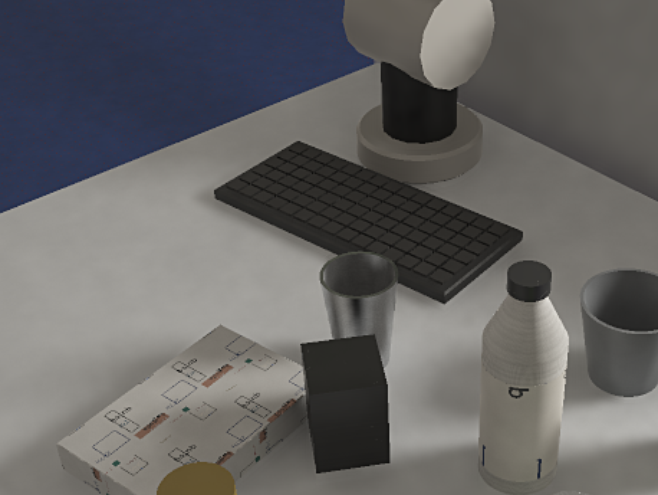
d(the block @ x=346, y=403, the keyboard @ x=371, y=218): 32.9 cm
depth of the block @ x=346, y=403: 81.2 cm
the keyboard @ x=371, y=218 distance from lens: 110.6 cm
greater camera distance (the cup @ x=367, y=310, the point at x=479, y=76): the point at x=479, y=76
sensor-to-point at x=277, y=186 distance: 116.5 cm
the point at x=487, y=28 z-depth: 113.7 cm
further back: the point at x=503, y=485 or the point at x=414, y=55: the point at x=414, y=55
